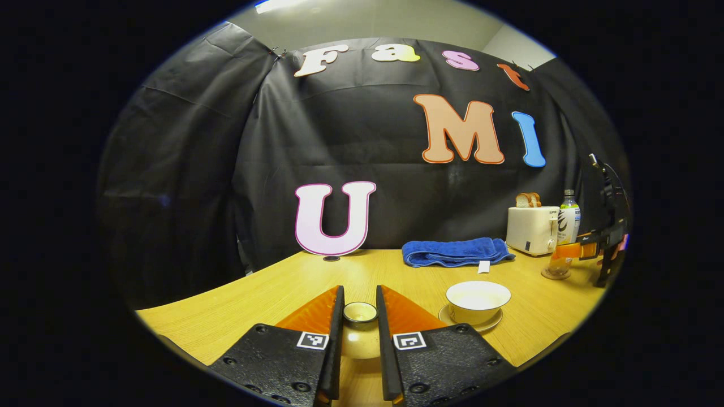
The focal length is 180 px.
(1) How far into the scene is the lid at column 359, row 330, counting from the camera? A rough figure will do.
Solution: 10 cm from the camera.
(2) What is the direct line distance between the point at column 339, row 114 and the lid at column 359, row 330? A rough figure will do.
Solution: Close to 78 cm.
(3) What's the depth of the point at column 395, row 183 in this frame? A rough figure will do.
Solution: Approximately 63 cm.
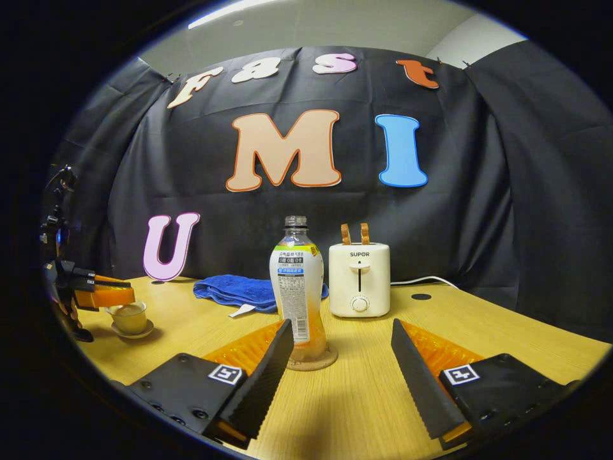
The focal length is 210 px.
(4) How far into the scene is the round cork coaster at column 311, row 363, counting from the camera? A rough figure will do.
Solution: 22 cm from the camera.
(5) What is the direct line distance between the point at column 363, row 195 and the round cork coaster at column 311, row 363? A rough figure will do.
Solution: Close to 53 cm.
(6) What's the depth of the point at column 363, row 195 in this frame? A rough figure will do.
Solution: Approximately 60 cm.
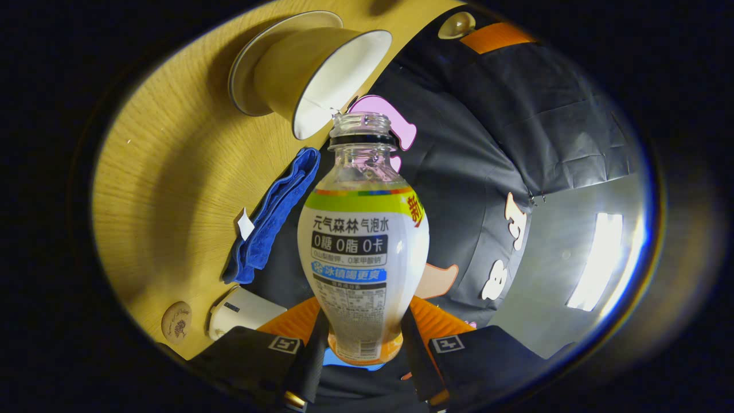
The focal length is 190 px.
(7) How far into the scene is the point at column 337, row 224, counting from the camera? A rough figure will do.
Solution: 6 cm from the camera.
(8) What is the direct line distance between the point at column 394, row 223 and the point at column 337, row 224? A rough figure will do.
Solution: Close to 2 cm.
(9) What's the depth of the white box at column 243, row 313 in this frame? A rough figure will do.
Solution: Approximately 24 cm.
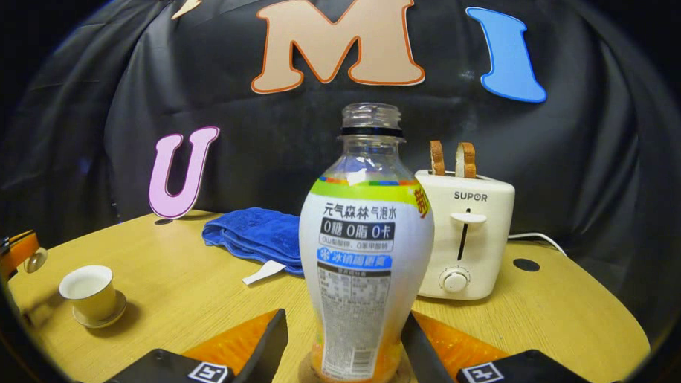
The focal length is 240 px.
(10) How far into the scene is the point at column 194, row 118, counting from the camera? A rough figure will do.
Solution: 55 cm from the camera.
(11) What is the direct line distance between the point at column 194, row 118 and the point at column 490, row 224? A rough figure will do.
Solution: Close to 71 cm.
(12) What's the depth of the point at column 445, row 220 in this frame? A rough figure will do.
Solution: Approximately 23 cm.
